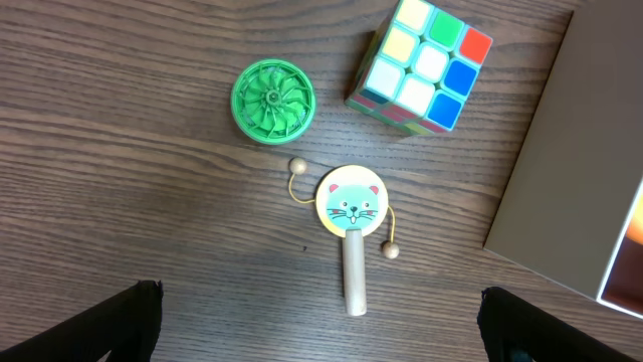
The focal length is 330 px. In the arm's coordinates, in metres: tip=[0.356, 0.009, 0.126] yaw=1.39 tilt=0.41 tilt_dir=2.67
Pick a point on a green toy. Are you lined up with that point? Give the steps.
Green toy: pixel (273, 101)
Spot straight below the gripper: (297, 217)
Error right in the image ≈ -0.016 m
Error up in the image ≈ 0.075 m
Image right, in the arm's axes = (cos(yaw), sin(yaw)) = (cos(1.39), sin(1.39)) = (0.180, 0.984)
Image up, in the arm's axes = (-sin(yaw), cos(yaw)) = (-0.984, 0.180)
Move = error right · image right + error up · image up = -0.016 · (0.180, 0.984) + 0.075 · (-0.984, 0.180) = (-0.077, -0.002) m
Target = tip + move = (0.356, 0.009) + (-0.077, -0.002) = (0.279, 0.007) m
Length of the move = √((-0.077)² + (-0.002)²) = 0.077 m
Lined up (within 0.02 m)? 0.077 ≥ 0.02, so no
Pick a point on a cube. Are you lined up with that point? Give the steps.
Cube: pixel (427, 51)
Spot straight below the gripper: (297, 217)
Error right in the image ≈ 0.065 m
Error up in the image ≈ 0.098 m
Image right, in the arm's axes = (cos(yaw), sin(yaw)) = (cos(1.39), sin(1.39)) = (0.180, 0.984)
Image up, in the arm's axes = (-sin(yaw), cos(yaw)) = (-0.984, 0.180)
Move = error right · image right + error up · image up = 0.065 · (0.180, 0.984) + 0.098 · (-0.984, 0.180) = (-0.085, 0.082) m
Target = tip + move = (0.356, 0.009) + (-0.085, 0.082) = (0.271, 0.091) m
Length of the move = √((-0.085)² + 0.082²) = 0.118 m
Lined up (within 0.02 m)? 0.118 ≥ 0.02, so no
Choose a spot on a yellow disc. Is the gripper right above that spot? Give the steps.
Yellow disc: pixel (352, 200)
Spot straight below the gripper: (297, 217)
Error right in the image ≈ 0.036 m
Error up in the image ≈ 0.013 m
Image right, in the arm's axes = (cos(yaw), sin(yaw)) = (cos(1.39), sin(1.39)) = (0.180, 0.984)
Image up, in the arm's axes = (-sin(yaw), cos(yaw)) = (-0.984, 0.180)
Move = error right · image right + error up · image up = 0.036 · (0.180, 0.984) + 0.013 · (-0.984, 0.180) = (-0.006, 0.038) m
Target = tip + move = (0.356, 0.009) + (-0.006, 0.038) = (0.350, 0.047) m
Length of the move = √((-0.006)² + 0.038²) = 0.038 m
Lined up (within 0.02 m)? 0.038 ≥ 0.02, so no
